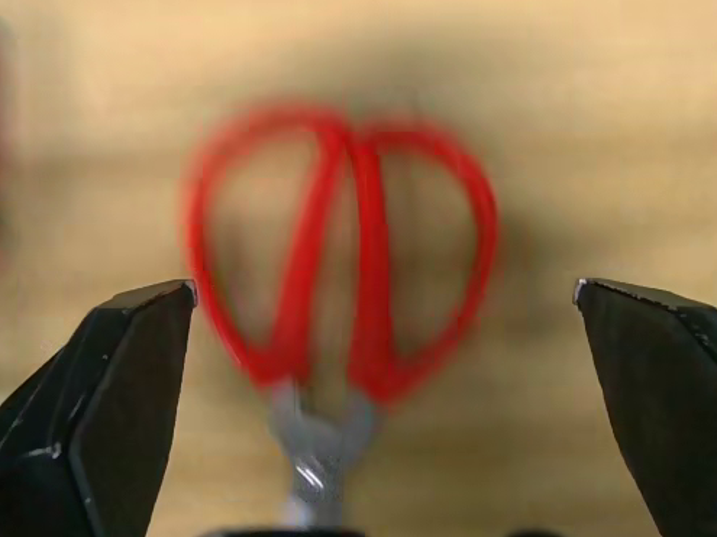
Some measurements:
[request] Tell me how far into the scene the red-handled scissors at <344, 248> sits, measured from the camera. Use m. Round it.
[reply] around 0.16 metres
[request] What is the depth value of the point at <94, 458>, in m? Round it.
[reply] around 0.06 metres
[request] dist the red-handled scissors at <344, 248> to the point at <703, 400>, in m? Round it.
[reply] around 0.10 metres
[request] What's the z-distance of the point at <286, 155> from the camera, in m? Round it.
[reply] around 0.17 metres
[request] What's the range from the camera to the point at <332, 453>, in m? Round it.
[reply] around 0.13 metres
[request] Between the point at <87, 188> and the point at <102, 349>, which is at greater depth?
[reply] the point at <87, 188>
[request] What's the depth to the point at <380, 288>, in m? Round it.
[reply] around 0.15 metres
